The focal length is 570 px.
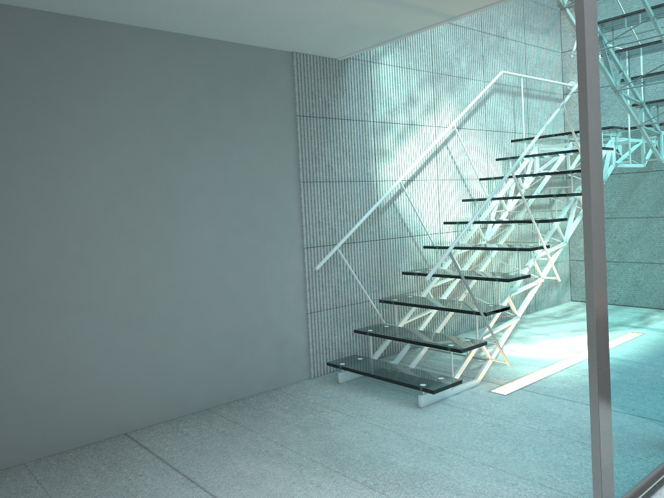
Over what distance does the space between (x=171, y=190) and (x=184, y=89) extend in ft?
1.78

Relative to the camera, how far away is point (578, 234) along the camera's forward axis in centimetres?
557

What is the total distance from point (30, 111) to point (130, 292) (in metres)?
0.95

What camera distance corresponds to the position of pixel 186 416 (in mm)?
2998

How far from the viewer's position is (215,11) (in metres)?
2.72

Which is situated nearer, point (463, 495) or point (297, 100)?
point (463, 495)

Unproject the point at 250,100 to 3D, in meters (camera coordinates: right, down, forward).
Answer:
(-0.47, -0.73, 3.29)

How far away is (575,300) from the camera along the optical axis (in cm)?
563

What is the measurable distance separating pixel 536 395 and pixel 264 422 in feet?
4.68

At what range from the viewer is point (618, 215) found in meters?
1.88

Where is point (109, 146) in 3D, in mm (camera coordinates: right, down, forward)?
(-1071, -396, 2772)

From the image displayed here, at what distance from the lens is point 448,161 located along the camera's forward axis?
4.43 meters

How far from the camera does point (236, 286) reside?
322 cm

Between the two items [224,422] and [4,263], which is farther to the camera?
[224,422]

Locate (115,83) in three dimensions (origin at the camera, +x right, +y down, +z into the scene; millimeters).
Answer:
(-1053, -708, 2791)

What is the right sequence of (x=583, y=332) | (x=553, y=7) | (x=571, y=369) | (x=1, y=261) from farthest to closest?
(x=553, y=7) > (x=583, y=332) > (x=571, y=369) > (x=1, y=261)

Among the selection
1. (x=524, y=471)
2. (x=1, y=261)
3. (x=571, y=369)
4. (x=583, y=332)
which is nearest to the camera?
(x=524, y=471)

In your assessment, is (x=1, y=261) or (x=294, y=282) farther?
(x=294, y=282)

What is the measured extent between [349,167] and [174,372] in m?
1.68

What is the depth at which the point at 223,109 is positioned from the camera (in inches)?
125

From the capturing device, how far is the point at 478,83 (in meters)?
4.70

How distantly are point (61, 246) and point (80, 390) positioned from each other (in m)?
0.68

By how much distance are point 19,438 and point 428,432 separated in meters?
1.81
